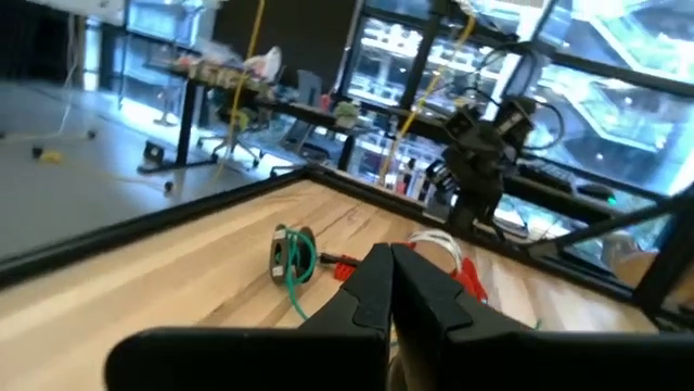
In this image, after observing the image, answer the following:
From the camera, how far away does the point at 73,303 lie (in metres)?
0.303

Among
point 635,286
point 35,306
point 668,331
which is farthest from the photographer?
point 635,286

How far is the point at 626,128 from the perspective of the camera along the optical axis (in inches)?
129.33

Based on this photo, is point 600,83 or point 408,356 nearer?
point 408,356

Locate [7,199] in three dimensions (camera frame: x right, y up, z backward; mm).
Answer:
(-1833, 0, -1858)

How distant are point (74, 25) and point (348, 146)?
3.487 m

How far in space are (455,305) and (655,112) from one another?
14.008 ft

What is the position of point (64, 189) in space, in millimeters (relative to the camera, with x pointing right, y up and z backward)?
(-1728, 59, -2099)

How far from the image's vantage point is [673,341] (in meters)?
0.034

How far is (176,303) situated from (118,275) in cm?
7.1

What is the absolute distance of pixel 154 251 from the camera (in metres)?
0.405

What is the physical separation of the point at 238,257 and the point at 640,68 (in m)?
4.014

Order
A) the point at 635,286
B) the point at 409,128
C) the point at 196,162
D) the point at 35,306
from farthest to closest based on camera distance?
the point at 196,162
the point at 409,128
the point at 635,286
the point at 35,306

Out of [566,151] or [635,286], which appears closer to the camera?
[635,286]

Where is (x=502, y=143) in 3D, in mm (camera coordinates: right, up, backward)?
(233, 85, -536)

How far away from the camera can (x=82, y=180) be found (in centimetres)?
226.8

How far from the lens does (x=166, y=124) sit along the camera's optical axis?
3.879m

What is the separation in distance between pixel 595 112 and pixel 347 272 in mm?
3844

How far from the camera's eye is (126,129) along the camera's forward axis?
348.0 centimetres

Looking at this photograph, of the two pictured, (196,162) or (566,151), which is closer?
(196,162)

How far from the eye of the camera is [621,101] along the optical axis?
326.7 cm

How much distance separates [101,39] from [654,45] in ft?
18.619

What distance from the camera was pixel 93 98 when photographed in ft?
13.704
